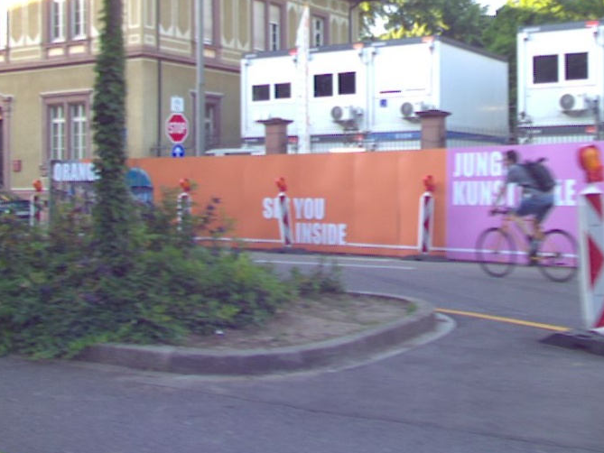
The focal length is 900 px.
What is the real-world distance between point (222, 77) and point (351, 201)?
17.9m

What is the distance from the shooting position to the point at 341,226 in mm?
17905

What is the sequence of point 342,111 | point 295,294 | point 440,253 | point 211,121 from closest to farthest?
point 295,294 < point 440,253 < point 342,111 < point 211,121

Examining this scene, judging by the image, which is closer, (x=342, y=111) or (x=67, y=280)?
(x=67, y=280)

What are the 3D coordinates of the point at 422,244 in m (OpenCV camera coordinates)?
(2.17, 0.31, 16.10)

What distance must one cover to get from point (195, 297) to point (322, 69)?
22228 millimetres

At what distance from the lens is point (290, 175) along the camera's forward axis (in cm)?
1874

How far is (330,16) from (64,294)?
3490 cm

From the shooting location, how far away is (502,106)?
31.2 metres

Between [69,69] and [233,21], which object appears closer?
[69,69]

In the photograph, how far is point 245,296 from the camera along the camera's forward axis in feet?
24.7

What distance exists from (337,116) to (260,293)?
69.0ft

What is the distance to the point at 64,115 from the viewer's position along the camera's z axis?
33.0 meters

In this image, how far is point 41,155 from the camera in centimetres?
3379

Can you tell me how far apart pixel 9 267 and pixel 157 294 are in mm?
1979

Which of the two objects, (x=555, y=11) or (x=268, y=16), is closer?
(x=555, y=11)

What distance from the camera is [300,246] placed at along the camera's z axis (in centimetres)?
1861

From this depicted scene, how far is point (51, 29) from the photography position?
110 ft

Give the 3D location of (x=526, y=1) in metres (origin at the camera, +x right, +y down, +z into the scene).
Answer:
(8.57, -8.33, 33.62)

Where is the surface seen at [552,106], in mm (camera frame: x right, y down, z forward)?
(7019, -3240, 24824)

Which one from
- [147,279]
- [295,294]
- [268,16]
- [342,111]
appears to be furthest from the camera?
[268,16]

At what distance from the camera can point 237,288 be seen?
7.41 metres

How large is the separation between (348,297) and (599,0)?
29.5 metres
